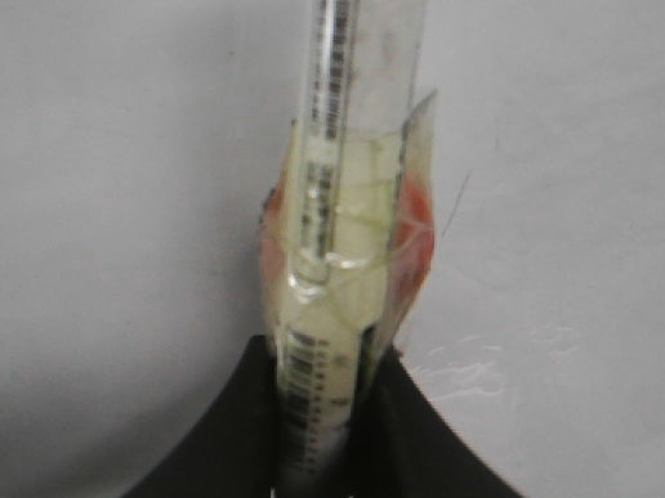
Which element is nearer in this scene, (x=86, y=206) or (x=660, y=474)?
(x=86, y=206)

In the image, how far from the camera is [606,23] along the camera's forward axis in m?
0.144

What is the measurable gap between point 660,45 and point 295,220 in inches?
4.40

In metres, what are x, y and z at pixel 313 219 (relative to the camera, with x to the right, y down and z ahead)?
(-0.003, -0.004, 0.085)

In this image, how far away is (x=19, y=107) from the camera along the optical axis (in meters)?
0.121

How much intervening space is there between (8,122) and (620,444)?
183 millimetres

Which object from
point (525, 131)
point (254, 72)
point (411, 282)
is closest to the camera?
point (411, 282)

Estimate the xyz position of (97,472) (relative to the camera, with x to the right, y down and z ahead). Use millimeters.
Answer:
(-56, 53, 155)

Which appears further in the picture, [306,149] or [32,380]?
[32,380]

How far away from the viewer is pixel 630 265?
17.1 centimetres

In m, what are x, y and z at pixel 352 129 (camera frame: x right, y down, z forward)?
(0.003, -0.015, 0.080)

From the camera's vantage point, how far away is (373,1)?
0.247 ft

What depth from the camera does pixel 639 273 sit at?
172 millimetres

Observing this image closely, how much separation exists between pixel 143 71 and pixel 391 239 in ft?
0.220

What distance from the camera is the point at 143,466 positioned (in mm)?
158

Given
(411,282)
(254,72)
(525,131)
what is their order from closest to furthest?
1. (411,282)
2. (254,72)
3. (525,131)

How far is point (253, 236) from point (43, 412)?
0.062 metres

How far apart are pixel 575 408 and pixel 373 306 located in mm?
118

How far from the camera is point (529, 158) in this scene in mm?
152

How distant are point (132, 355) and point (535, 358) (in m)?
0.104

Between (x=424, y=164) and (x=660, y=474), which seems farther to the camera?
(x=660, y=474)

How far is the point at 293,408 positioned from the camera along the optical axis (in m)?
0.097

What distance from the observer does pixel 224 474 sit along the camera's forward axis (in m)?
0.073
